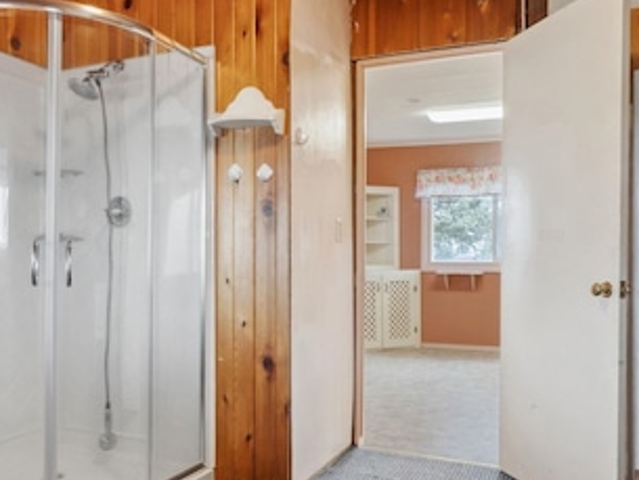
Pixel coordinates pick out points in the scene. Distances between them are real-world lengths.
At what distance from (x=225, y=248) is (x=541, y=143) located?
4.55ft

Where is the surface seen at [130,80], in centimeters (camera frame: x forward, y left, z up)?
(253, 78, 65)

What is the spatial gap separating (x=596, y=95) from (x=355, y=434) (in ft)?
6.44

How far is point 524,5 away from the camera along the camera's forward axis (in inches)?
115

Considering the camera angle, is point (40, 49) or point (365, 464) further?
point (365, 464)

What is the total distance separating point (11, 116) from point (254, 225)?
1.02 meters

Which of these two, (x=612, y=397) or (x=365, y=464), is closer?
(x=612, y=397)

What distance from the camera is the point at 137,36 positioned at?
2414mm

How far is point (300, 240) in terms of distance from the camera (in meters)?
2.65

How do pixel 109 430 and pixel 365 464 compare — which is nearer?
pixel 109 430

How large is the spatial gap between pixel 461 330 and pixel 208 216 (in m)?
4.54

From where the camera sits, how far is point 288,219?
2563 millimetres

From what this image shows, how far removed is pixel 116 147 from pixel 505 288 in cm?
181

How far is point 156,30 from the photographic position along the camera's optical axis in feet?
8.85

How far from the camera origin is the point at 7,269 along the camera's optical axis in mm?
2271

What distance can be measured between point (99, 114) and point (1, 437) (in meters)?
1.31

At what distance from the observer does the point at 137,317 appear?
2.54m

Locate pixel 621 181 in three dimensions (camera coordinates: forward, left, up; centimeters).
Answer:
(216, -102, 19)

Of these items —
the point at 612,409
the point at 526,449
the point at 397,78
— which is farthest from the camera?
the point at 397,78

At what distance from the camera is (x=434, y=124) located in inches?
241

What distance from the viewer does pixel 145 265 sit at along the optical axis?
2553mm

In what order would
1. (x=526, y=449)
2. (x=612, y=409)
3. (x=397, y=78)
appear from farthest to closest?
(x=397, y=78), (x=526, y=449), (x=612, y=409)

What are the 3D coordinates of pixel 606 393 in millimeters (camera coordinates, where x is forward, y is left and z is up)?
(2182, -1002, -542)
